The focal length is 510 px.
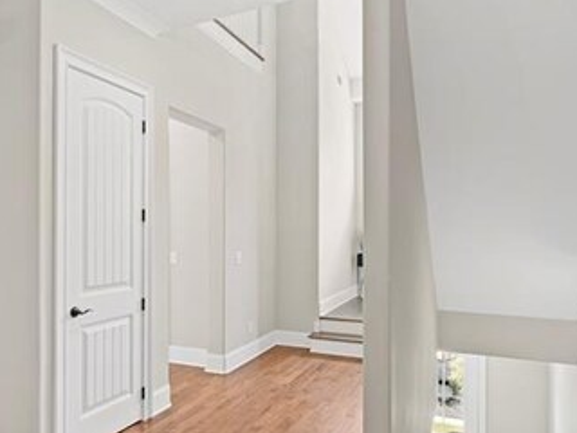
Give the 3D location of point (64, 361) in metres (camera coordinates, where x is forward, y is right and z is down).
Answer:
(2.81, -1.29, 0.84)

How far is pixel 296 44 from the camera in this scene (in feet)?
20.6

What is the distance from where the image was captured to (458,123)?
324cm

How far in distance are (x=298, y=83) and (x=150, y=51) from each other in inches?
110

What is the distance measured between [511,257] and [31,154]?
351 cm

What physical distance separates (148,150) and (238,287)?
2.03 metres

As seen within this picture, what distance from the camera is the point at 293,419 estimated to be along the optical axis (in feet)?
12.0

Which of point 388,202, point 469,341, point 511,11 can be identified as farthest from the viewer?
point 469,341

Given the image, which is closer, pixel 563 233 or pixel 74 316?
pixel 74 316

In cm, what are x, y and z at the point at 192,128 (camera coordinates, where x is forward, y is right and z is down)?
(548, -105, -93)

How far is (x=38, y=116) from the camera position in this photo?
9.01ft

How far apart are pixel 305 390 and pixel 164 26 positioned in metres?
3.11

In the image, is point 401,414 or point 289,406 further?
point 289,406

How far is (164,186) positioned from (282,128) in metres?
2.67

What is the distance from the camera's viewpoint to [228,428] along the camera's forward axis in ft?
11.3

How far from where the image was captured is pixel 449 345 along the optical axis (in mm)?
4943

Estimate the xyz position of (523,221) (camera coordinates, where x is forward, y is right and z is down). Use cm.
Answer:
(379, 164, 4)

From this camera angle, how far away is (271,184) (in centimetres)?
610

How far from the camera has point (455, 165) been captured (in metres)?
3.51

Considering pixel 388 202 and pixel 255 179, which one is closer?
pixel 388 202

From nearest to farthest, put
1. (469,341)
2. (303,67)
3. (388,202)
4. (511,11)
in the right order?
(388,202) → (511,11) → (469,341) → (303,67)

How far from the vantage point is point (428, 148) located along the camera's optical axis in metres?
3.45

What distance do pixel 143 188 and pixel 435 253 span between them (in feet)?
7.82
